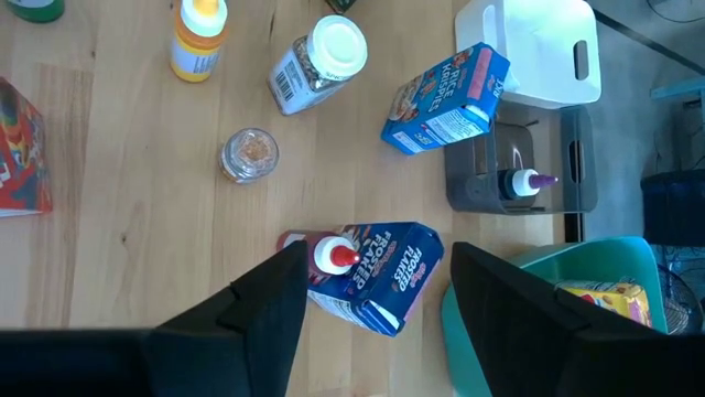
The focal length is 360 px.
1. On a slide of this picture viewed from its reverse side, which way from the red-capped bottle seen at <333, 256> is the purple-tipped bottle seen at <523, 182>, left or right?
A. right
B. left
B.
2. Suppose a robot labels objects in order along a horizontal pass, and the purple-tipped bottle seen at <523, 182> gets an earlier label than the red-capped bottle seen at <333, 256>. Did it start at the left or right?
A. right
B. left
A.
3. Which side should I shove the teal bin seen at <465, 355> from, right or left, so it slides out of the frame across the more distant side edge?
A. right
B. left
A.
